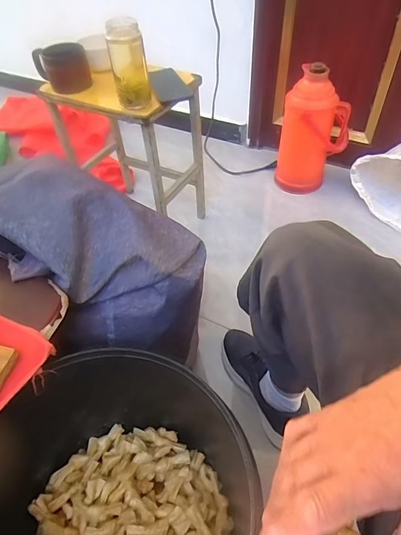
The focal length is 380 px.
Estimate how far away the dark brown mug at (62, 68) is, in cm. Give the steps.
Opposite edges: (56, 43), (70, 94)
Real size: about 11.7 cm
Size in pixels = sqrt((70 - 56)^2 + (94 - 43)^2) = 53 px
Depth = focal length * real size / size in pixels = 380 * 11.7 / 53 = 83.9 cm
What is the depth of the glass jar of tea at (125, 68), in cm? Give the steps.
Opposite edges: (119, 16), (138, 110)
Real size: about 17.9 cm
Size in pixels = sqrt((138 - 119)^2 + (110 - 16)^2) = 96 px
Depth = focal length * real size / size in pixels = 380 * 17.9 / 96 = 70.9 cm
